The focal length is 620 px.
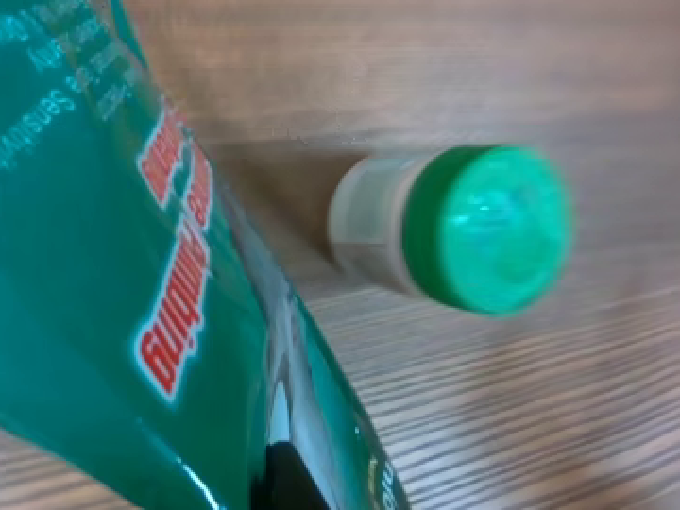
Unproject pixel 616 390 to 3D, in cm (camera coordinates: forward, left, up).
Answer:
(42.4, -17.6, -8.7)

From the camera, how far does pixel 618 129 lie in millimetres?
393

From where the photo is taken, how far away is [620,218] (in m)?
0.404

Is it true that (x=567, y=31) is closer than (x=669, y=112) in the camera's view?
Yes

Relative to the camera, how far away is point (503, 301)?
246mm

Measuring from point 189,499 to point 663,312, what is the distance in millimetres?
440

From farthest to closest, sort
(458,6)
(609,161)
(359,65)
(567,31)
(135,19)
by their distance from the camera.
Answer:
1. (609,161)
2. (567,31)
3. (458,6)
4. (359,65)
5. (135,19)

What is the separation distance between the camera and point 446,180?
0.232 m

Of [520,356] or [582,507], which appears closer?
[520,356]

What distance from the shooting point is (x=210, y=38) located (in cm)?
25.8

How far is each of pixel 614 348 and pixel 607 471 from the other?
3.30 inches

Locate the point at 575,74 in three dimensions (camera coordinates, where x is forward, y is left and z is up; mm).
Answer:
(370, -131, 102)

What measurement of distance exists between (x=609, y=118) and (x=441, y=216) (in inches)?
8.31

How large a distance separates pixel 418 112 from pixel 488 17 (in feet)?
0.215

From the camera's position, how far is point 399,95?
0.310 m

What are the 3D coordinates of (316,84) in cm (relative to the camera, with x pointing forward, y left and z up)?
(28.6, 1.2, 7.9)

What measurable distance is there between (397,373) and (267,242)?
10.5 cm

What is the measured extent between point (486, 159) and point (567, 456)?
25.4 cm

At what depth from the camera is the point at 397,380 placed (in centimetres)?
33.1

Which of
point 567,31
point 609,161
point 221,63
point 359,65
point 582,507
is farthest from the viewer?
point 582,507

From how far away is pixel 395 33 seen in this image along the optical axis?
1.002ft

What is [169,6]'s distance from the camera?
247 mm

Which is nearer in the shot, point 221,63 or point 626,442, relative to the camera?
point 221,63
